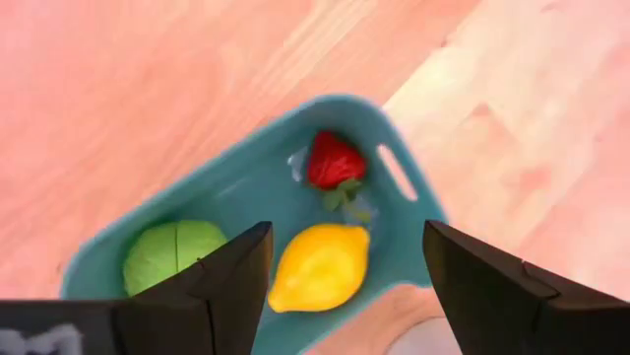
A tray lid slides in from the camera's right side. Which is hidden first: the lime-green fruit at 173,243 or the small red fruit at 338,166?
Answer: The small red fruit
Which direction, left or right, would the yellow lemon at 322,267 need to go to end up on the other side of the lime-green fruit at 173,243 as seen by the camera?
Answer: Left
If a vertical line through the gripper splits the frame and I delete the piece lacking the teal tupperware at 248,187, is it the right or left piece that gets deleted?
Answer: Right
After rotating the image 180 degrees, would the teal tupperware at 248,187 be shown higher than the yellow lemon at 322,267?
Answer: No
